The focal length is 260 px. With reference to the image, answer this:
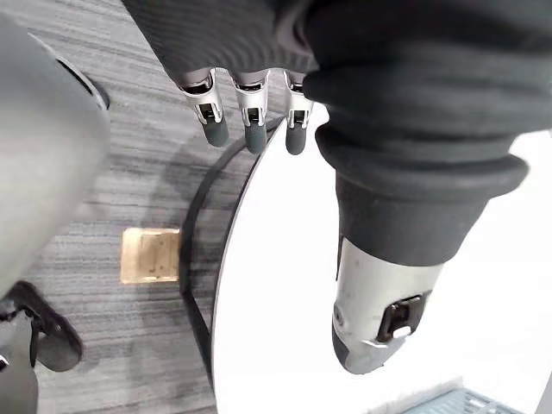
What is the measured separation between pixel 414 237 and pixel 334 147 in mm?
30

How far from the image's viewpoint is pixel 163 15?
70 mm

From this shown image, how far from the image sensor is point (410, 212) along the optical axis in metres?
0.06

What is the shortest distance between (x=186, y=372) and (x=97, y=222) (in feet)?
1.30

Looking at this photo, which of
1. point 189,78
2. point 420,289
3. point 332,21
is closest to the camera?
point 332,21

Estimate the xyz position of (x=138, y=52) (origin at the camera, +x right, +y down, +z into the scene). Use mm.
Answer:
(-298, -335, 537)

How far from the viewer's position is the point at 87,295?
531 mm

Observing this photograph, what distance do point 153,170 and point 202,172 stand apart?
101 millimetres

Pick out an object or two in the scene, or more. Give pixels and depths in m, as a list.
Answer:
- small brass-coloured plate (150,256): 0.570 m

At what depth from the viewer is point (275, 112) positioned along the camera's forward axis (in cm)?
65.8

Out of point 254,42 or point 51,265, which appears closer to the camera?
point 254,42

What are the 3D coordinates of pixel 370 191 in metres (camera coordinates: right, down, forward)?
(0.021, -0.006, 0.063)

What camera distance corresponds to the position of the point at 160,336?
589mm

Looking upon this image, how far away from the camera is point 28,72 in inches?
3.96

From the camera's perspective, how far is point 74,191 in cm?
14.6

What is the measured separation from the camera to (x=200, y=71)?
109 millimetres

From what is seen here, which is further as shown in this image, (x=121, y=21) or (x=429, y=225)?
(x=121, y=21)

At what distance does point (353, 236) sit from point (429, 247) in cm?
1.9
